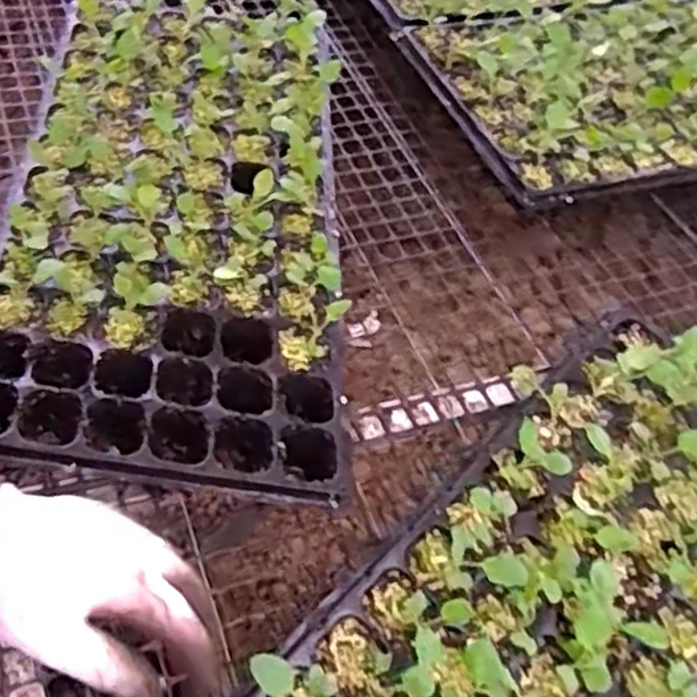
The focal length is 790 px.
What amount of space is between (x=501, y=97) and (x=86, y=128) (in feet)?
1.373

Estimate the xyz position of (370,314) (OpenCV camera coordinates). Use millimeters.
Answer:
(23, -52, 1135)

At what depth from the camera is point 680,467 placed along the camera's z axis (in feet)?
2.036

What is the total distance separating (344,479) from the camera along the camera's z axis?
1.782ft

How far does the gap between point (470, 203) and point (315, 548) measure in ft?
1.937

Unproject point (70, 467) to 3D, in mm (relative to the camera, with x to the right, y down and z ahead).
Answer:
(-178, 76, 489)

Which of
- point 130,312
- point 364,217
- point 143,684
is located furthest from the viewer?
point 364,217

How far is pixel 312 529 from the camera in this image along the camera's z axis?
972 mm

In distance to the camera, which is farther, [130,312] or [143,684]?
[130,312]

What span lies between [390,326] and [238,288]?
22.42 inches

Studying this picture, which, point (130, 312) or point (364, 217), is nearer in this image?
point (130, 312)

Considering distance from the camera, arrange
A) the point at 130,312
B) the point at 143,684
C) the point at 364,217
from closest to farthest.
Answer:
the point at 143,684
the point at 130,312
the point at 364,217

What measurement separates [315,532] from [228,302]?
458mm

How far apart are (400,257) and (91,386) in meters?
0.648

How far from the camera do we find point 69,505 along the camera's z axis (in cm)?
40.0

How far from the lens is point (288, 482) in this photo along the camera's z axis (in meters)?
0.525

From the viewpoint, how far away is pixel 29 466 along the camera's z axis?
1.578 feet

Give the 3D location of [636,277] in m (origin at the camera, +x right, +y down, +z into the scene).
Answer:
(0.362, -0.101, 1.132)

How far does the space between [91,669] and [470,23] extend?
75.4 centimetres

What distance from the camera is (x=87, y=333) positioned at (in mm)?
541

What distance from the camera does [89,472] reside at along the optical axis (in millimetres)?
490

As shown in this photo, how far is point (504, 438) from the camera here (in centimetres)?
59.6
